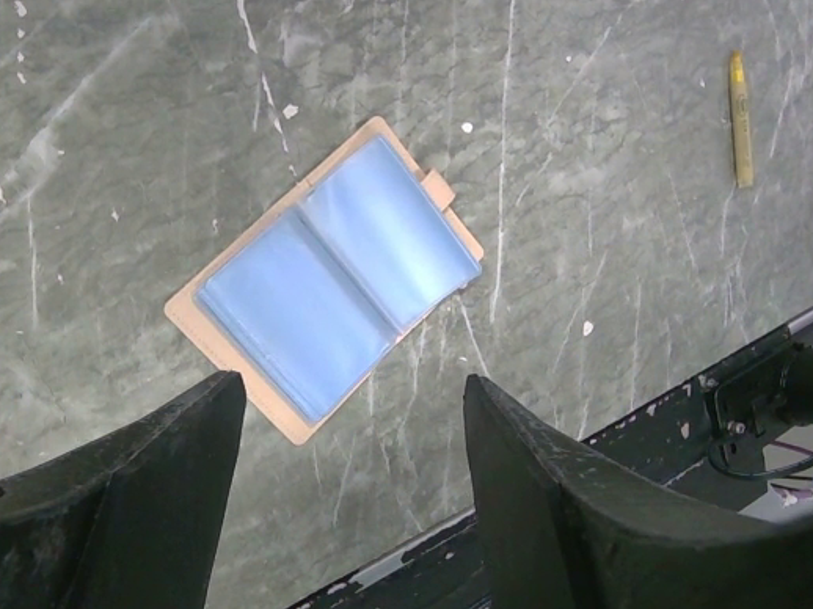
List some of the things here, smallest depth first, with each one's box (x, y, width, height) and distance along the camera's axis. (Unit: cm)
- open blue notebook: [193, 135, 287, 289], 32.5 cm
- yellow pencil: [728, 50, 25, 138], 47.5 cm

